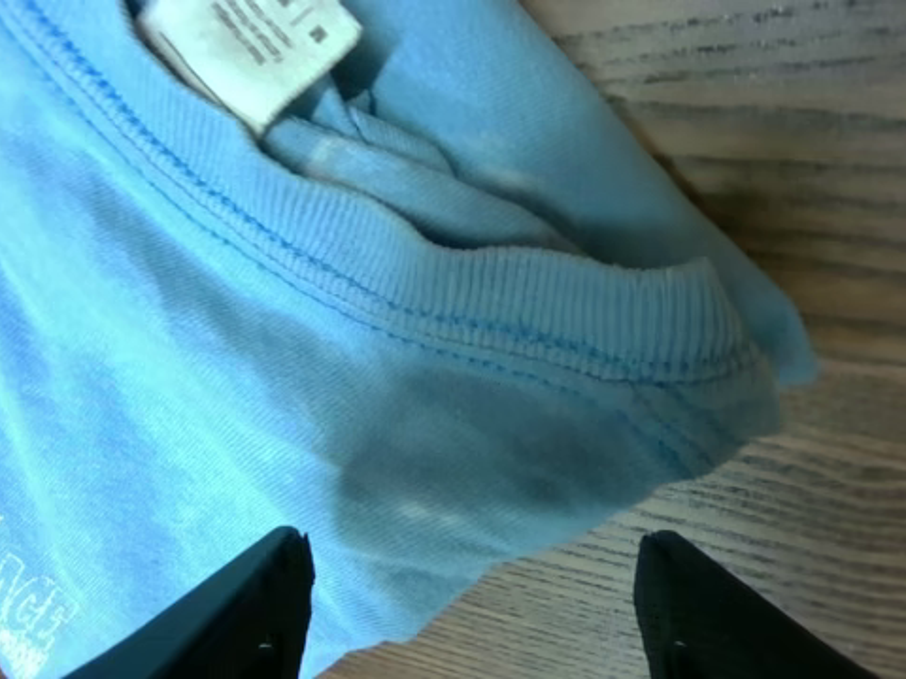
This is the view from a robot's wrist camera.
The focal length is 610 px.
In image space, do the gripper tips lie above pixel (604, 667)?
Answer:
Yes
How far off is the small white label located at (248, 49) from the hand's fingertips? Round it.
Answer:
Approximately 10 cm
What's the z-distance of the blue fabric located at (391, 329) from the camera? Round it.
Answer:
Approximately 11 cm
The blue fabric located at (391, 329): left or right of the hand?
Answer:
Left
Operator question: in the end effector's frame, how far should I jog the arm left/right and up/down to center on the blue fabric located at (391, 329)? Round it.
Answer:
Left: 1 cm, then up: 3 cm
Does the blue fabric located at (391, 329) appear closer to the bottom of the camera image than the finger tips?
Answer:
No
